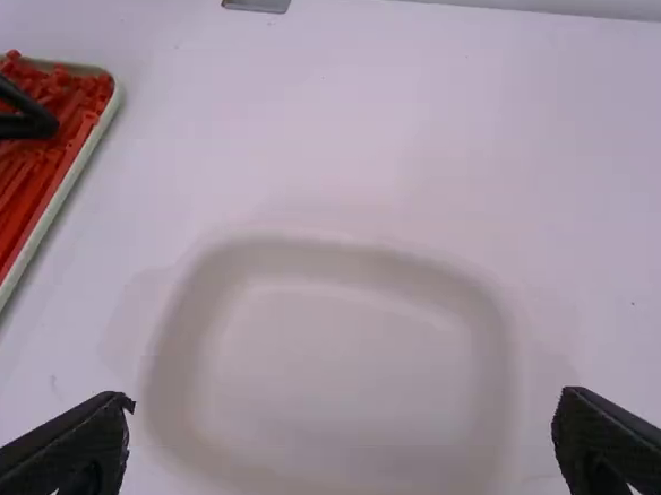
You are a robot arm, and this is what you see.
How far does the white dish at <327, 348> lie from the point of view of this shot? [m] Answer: approx. 0.262 m
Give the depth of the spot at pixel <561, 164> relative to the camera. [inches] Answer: approx. 12.3 in
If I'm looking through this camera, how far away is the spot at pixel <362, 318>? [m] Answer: approx. 0.269 m
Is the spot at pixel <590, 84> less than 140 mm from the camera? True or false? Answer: false
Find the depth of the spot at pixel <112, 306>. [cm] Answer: approx. 28.9 cm
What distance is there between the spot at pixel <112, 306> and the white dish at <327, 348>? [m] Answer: approx. 0.144 m
